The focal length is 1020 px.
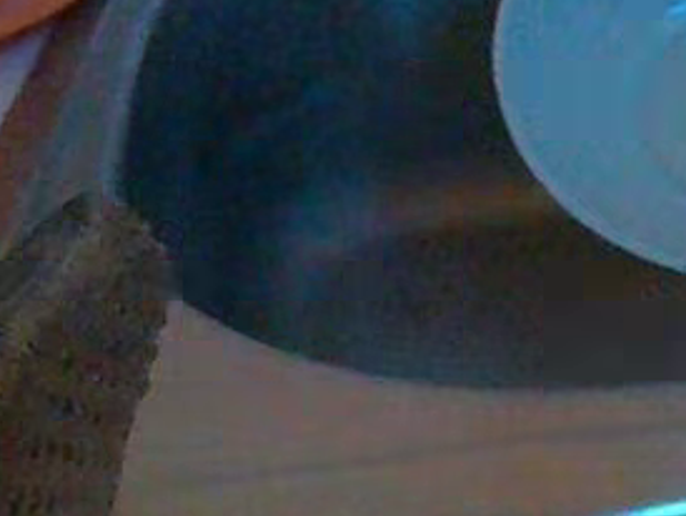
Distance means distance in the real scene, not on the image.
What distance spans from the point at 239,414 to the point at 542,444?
57 millimetres

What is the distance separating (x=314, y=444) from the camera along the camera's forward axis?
0.605 feet

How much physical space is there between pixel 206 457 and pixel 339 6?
350 millimetres

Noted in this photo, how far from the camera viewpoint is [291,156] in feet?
1.64

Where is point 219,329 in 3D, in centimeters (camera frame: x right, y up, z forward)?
(-2.6, -1.5, 21.7)

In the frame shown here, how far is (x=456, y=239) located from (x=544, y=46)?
0.20 meters

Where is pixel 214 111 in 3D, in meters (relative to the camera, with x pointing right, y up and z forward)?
(-0.056, 0.063, 0.433)

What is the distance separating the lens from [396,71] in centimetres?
51.7

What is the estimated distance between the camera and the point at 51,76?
0.34 m

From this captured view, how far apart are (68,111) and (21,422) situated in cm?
25.7

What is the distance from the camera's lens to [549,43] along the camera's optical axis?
0.35 metres

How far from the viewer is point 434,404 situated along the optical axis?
190 millimetres

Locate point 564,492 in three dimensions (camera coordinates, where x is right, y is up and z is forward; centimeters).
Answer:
(3.7, -3.9, 16.9)

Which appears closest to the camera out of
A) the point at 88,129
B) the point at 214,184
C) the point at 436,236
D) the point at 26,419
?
the point at 26,419

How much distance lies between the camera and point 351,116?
1.701 ft

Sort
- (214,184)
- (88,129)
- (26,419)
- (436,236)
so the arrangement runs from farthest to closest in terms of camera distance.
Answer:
1. (436,236)
2. (214,184)
3. (88,129)
4. (26,419)

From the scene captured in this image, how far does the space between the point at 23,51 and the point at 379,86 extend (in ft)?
0.69

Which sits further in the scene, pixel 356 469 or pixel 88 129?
pixel 88 129

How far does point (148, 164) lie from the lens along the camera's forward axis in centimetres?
33.0

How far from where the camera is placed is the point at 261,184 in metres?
0.48

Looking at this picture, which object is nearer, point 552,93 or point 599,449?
point 599,449

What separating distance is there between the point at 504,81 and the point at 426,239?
0.20 meters
